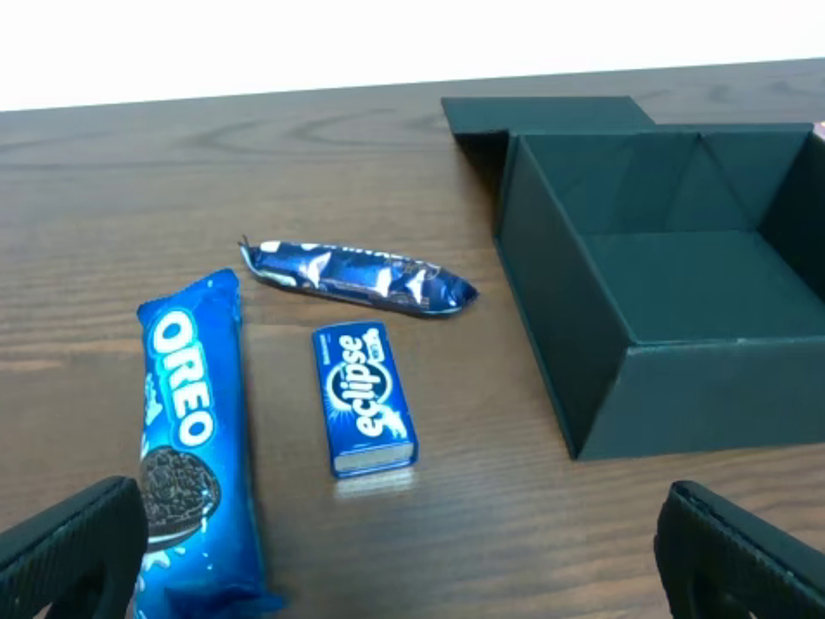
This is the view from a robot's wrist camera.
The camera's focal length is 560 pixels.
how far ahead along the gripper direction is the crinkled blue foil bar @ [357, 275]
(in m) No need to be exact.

0.23 meters.

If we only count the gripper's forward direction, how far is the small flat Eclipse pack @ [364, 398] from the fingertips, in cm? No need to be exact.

15 centimeters.

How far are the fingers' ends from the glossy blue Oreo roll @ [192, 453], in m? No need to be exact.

0.15 meters.

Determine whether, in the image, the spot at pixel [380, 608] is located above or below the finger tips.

Below.

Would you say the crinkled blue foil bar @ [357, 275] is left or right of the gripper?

Left.

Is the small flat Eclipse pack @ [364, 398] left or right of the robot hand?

Left.

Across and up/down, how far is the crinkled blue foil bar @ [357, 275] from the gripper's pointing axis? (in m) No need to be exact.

0.02 meters to the left, then 0.05 meters down.

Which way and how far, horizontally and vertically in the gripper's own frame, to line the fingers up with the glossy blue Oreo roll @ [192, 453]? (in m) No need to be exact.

0.08 meters to the left, then 0.07 meters down.

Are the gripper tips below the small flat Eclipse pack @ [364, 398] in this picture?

Yes.

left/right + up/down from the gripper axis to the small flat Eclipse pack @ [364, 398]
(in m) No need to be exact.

0.01 meters to the left, then 0.08 meters down.

